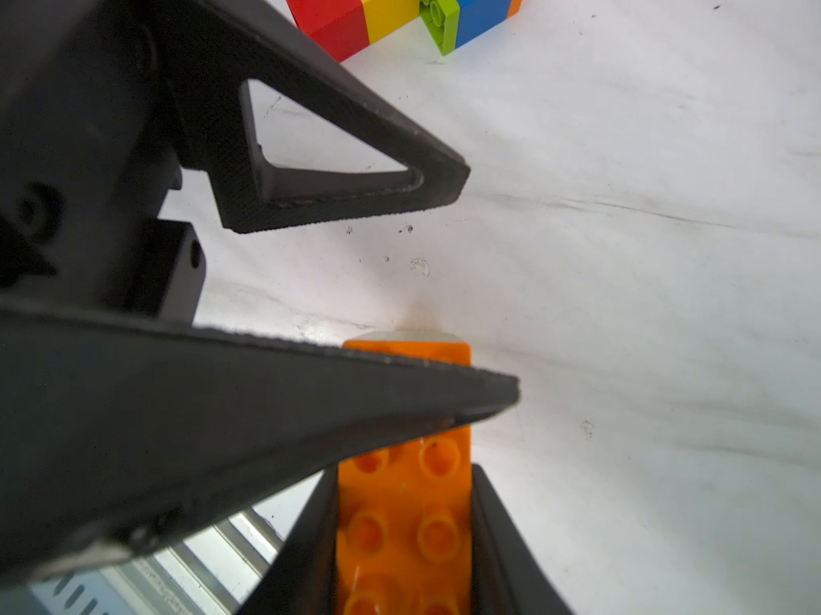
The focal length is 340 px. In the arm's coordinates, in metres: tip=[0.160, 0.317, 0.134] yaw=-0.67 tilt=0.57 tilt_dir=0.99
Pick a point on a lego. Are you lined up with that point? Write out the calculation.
Lego: pixel (405, 488)
Where the gripper would land: (404, 491)
Gap right in the image ≈ 0.001 m
Gap up in the image ≈ 0.008 m
Image right, in the arm's axes = (cos(yaw), sin(yaw)) = (cos(-0.67), sin(-0.67)) = (0.784, -0.621)
Image up, in the arm's axes = (-sin(yaw), cos(yaw)) = (0.621, 0.784)
Move = gap right × image right + gap up × image up = 0.001 × (0.784, -0.621) + 0.008 × (0.621, 0.784) = (0.006, 0.006) m
New position = tip + move = (0.160, 0.317) + (0.006, 0.006) = (0.166, 0.323) m
Length of the move = √(0.006² + 0.006²) = 0.008 m
Lined up (within 0.02 m)? 0.008 < 0.02, so yes
